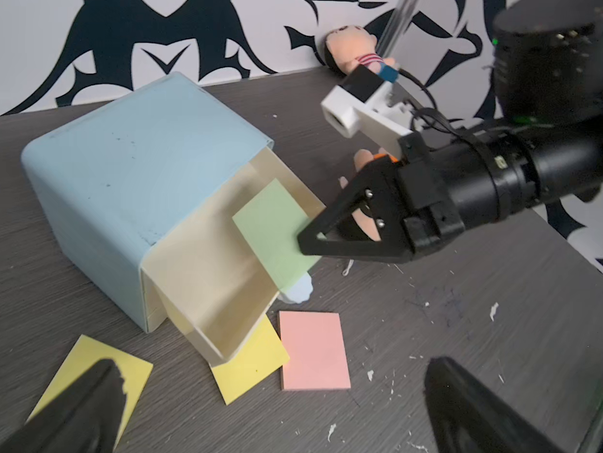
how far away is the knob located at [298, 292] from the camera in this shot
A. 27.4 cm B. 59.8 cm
A
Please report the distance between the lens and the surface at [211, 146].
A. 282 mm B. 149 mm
A
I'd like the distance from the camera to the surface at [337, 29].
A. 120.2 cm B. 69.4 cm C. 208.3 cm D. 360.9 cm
B
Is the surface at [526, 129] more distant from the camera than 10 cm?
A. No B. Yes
B
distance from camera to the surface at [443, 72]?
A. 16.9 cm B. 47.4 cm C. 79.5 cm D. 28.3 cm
C
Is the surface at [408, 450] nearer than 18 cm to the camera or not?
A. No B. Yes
A
